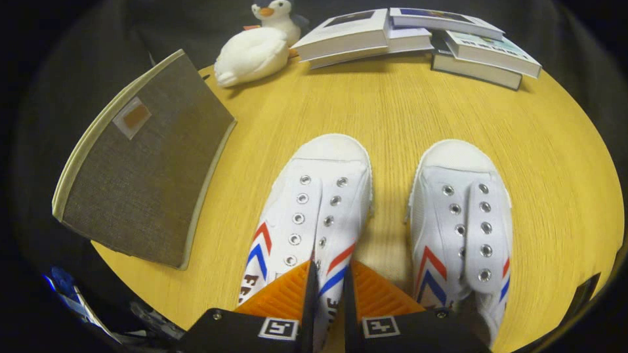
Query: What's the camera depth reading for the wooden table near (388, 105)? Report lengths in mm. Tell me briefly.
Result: 262 mm from the camera.
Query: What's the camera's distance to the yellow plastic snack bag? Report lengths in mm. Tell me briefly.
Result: The camera can't see the yellow plastic snack bag from here.
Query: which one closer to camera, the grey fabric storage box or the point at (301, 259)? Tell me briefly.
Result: Going with the point at (301, 259).
